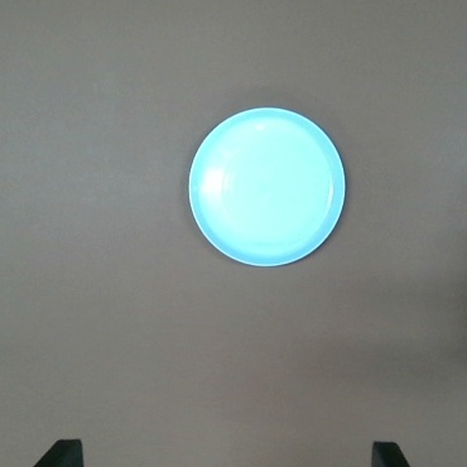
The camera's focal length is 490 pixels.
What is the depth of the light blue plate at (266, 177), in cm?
58.1
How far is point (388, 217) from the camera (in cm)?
59.8
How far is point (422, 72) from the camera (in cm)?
57.5
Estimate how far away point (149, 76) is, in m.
0.59
